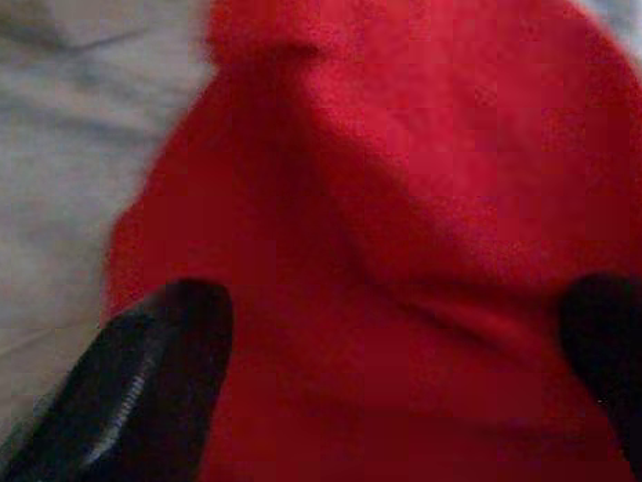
Distance, the point at 609,410 to the point at 333,18, in inches? No need to be exact.

3 in

how far the point at 490,312 from the point at 283,61
Give it in inches. No need to be exact.

2 in

How far away from the viewer does the point at 609,410 sit, in inches? No need to be exact.

3 in

